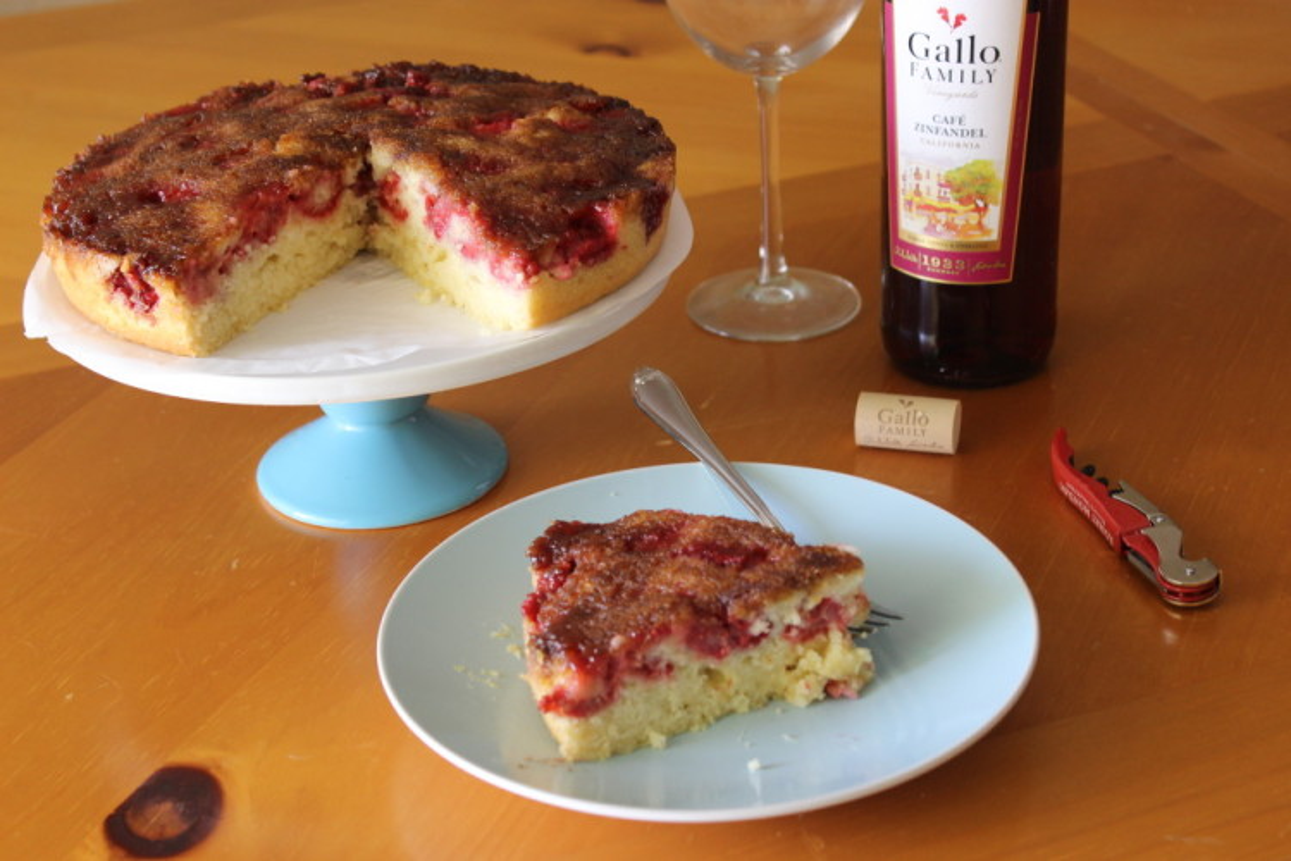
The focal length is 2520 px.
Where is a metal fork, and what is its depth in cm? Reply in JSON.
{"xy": [715, 460], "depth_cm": 96.2}
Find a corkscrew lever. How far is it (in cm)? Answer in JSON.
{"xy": [1135, 529], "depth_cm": 93.3}
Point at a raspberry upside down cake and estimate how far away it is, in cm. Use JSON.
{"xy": [352, 192], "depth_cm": 107.5}
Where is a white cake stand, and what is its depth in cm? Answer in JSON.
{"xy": [358, 381], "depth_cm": 93.5}
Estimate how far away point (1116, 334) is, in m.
1.106
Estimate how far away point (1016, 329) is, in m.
1.062
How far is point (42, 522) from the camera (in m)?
1.021
